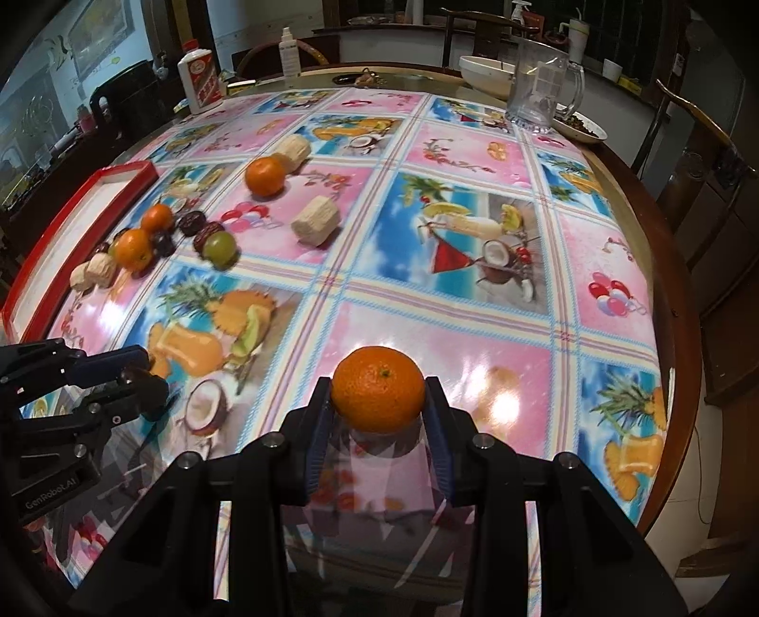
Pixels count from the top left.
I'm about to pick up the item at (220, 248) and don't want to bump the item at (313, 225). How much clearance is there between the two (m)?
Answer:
0.04 m
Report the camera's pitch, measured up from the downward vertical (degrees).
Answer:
32 deg
